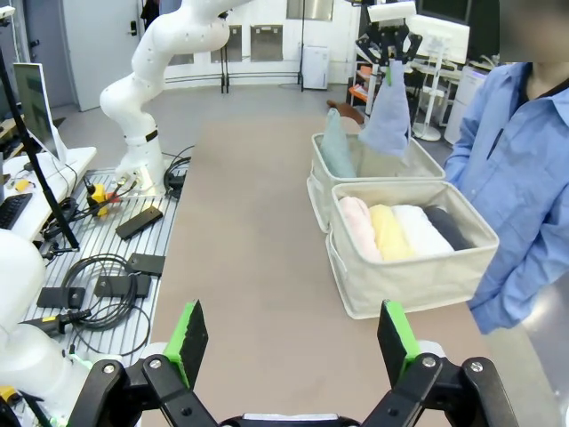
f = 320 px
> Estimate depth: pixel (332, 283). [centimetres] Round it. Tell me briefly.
Close to 60 cm.
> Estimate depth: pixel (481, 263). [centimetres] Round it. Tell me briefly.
Close to 49 cm.
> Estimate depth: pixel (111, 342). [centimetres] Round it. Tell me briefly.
Close to 63 cm.
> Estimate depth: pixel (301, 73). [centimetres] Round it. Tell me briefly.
Close to 392 cm.
